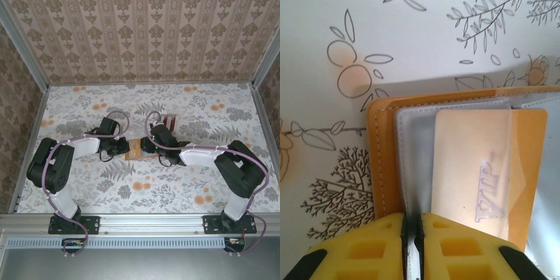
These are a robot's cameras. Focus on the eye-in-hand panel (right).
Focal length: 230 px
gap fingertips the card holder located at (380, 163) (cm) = 3.0
